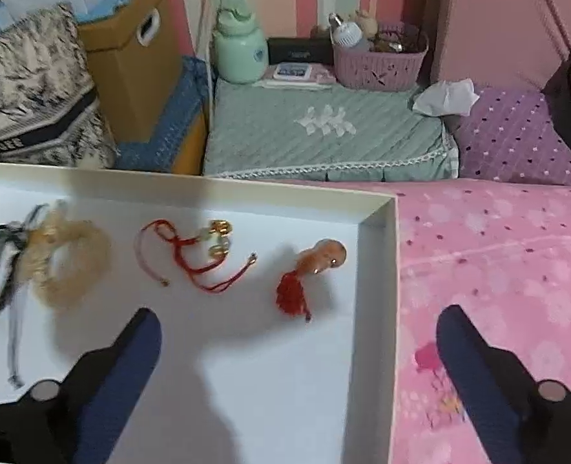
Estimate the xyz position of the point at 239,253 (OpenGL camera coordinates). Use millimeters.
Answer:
(-29, -13, -248)

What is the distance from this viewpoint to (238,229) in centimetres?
25.5

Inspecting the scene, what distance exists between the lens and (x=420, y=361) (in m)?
0.21

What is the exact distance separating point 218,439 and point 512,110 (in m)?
0.74

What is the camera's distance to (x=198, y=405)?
0.20 m

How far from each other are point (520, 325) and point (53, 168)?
0.33m

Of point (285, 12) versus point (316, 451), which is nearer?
point (316, 451)

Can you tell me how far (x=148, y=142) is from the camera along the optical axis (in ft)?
2.38

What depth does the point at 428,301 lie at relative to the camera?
22.6 centimetres

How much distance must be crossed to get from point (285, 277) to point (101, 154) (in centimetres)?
49.2

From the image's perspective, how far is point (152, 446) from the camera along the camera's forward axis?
0.622 feet

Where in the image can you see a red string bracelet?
(199, 254)

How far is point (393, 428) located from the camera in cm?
16.1

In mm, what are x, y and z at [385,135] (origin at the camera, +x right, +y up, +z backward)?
(185, 177, -705)

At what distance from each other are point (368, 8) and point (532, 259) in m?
0.72

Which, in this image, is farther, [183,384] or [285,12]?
[285,12]

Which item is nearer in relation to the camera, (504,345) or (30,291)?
(504,345)

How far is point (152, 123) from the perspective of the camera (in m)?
0.74
